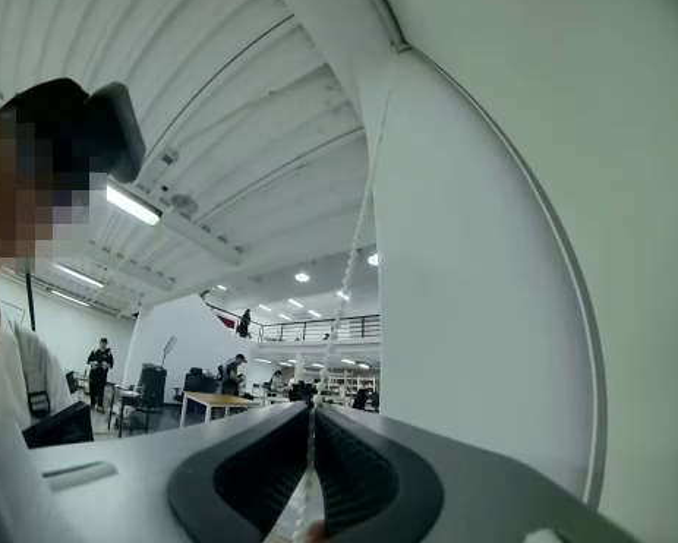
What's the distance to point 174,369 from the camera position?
3.23 meters.

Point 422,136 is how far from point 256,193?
1.59 meters.

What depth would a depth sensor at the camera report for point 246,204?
1.75 meters.

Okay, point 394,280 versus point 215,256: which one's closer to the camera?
Point 394,280.

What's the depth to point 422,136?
0.33 meters.

